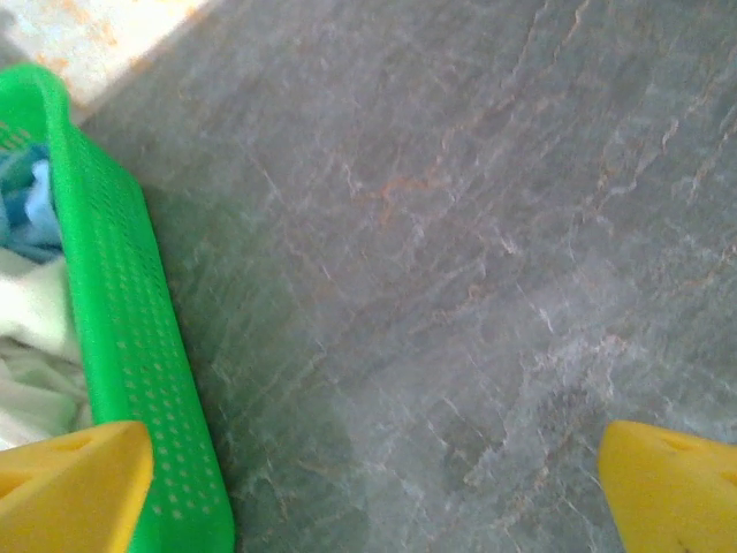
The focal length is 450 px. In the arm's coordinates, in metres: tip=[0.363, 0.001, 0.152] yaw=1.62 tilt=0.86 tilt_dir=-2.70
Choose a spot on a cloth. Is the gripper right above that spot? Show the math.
Cloth: pixel (29, 225)
Spot straight below the gripper: (493, 431)
Error right in the image ≈ -0.225 m
Error up in the image ≈ 0.107 m
Image right, in the arm's axes = (cos(yaw), sin(yaw)) = (cos(1.62), sin(1.62)) = (-0.049, 0.999)
Image up, in the arm's axes = (-sin(yaw), cos(yaw)) = (-0.999, -0.049)
Move = error right × image right + error up × image up = -0.225 × (-0.049, 0.999) + 0.107 × (-0.999, -0.049) = (-0.096, -0.230) m
Goal = tip + move = (0.363, 0.001) + (-0.096, -0.230) = (0.267, -0.229) m
Distance to move = √((-0.096)² + (-0.230)²) = 0.249 m
Lined up (within 0.02 m)? 0.249 ≥ 0.02, so no
